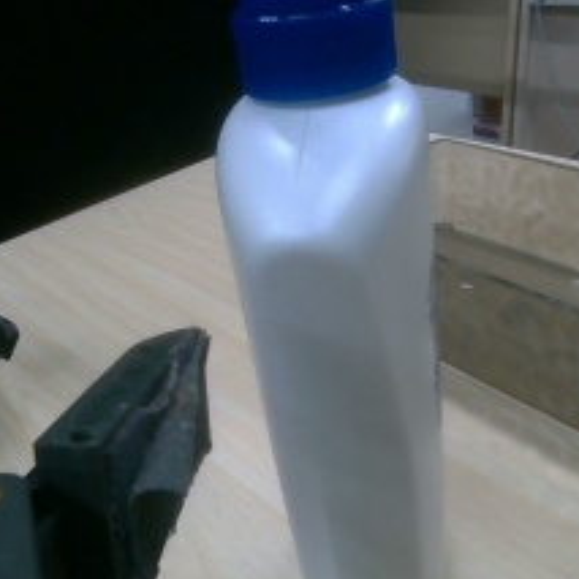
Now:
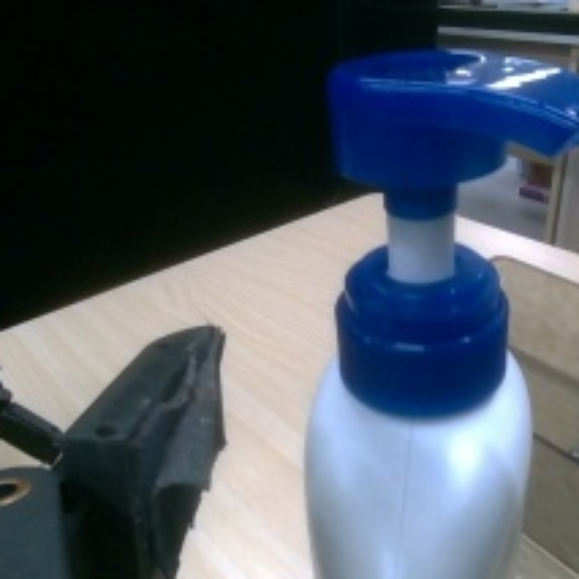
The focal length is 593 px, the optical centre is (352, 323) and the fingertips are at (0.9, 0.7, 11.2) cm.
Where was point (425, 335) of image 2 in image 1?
[307, 3]
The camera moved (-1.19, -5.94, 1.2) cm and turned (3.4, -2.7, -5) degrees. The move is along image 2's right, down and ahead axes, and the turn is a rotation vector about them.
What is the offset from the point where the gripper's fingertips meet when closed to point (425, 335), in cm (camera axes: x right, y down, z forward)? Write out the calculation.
Same point in image 1: (307, 3)
Lens distortion: small
Without the rotation = (307, 3) rotated by (-3.4, 2.7, 5) degrees = (362, 46)
Parallax in y = 46 - 335 = -289 px
Pixels from centre = 46 - 323 = -277 px
Depth = (focal length × move down - pixels from centre × move ahead) / parallax = (593 × (-5.94) - (-277) × 1.2) / (-289) = (-3522.42 - (-332.4)) / (-289) = -3190.02 / (-289) = 11.0 cm
Right of the camera = (x - centre x) × depth / focal length = (425 - 352) × 11.0 / 593 = 1.4 cm
Down from the camera = (y - centre y) × depth / focal length = (335 - 323) × 11.0 / 593 = 0.2 cm
From the fingertips = (right, down, depth) - fingertips = (1.4, 0.2, 11.0) - (0.9, 0.7, 11.2) = (0.5, -0.5, -0.2) cm
Would the fingertips close on that exact spot? yes
